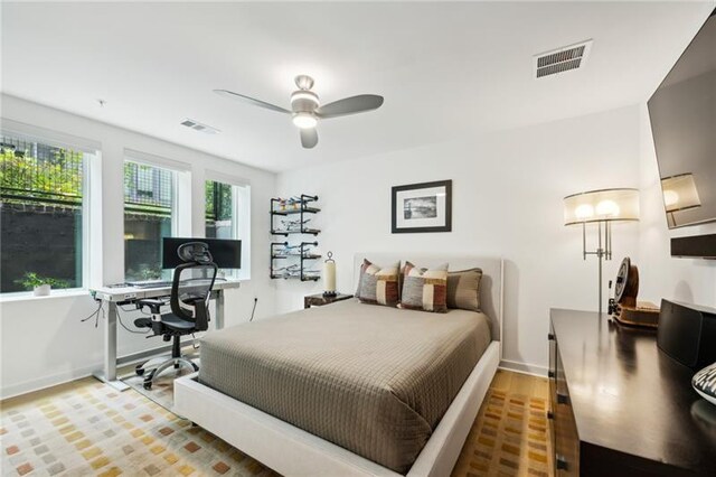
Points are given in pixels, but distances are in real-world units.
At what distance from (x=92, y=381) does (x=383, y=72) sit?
3.63 metres

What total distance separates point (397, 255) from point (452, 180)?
1.06m

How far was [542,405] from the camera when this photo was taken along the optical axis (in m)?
2.32

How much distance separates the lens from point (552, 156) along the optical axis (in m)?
2.90

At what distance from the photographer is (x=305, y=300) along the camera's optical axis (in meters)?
3.88

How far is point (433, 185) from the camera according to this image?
11.6 ft

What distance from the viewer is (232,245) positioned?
396 centimetres

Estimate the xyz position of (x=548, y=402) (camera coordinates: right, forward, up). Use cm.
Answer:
(144, 229, -124)

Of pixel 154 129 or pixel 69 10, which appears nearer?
pixel 69 10

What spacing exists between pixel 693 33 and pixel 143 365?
4786 millimetres

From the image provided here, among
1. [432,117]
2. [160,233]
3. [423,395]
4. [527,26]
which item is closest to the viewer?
[423,395]

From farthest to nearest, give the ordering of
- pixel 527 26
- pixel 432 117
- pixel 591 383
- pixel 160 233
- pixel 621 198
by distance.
pixel 160 233 → pixel 432 117 → pixel 621 198 → pixel 527 26 → pixel 591 383

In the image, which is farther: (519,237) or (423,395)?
(519,237)

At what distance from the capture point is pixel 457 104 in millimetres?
2576

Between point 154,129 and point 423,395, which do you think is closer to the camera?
point 423,395

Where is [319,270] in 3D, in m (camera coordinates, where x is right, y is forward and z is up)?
(-0.57, 4.46, -0.47)

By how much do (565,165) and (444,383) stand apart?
2418 millimetres

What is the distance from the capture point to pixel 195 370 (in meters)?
2.84

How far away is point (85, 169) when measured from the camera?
305 centimetres

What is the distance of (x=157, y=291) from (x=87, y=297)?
0.74 m

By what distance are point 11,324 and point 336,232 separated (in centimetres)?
322

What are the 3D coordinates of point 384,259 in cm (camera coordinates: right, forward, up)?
(32, 367, -25)

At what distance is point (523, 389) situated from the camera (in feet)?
8.57
